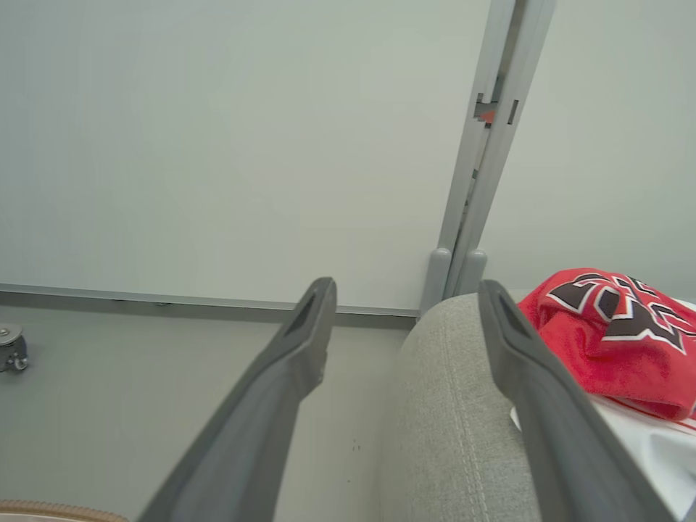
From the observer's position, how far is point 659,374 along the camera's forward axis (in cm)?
18.3

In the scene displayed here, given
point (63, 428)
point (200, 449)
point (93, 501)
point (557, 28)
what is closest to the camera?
point (200, 449)

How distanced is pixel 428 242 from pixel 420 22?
1.122 ft

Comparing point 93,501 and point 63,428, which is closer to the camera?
point 93,501

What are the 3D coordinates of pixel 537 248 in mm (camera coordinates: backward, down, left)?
(-635, -24, -358)

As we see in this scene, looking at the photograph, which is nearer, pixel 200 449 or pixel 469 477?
pixel 200 449

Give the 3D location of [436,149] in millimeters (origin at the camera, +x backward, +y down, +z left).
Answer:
(-549, -176, -139)

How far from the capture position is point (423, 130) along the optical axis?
53.5cm

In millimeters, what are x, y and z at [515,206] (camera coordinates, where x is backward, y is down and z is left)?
(-593, -95, -293)

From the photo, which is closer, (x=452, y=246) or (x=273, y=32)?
(x=273, y=32)

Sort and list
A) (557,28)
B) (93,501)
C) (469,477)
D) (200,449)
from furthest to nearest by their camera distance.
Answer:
(93,501), (557,28), (469,477), (200,449)

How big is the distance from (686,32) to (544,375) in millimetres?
653

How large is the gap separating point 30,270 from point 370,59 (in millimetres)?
733

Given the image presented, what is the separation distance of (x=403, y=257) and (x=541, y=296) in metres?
0.386

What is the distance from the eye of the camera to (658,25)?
1.390 feet

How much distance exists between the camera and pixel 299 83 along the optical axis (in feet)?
1.672

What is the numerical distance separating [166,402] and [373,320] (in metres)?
0.415

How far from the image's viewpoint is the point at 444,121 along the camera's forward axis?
0.525m

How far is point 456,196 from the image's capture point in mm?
592

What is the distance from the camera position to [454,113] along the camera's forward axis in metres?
0.518

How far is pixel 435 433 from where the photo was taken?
288 mm

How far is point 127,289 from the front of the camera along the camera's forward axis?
0.741 m

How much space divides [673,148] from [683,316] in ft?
1.525
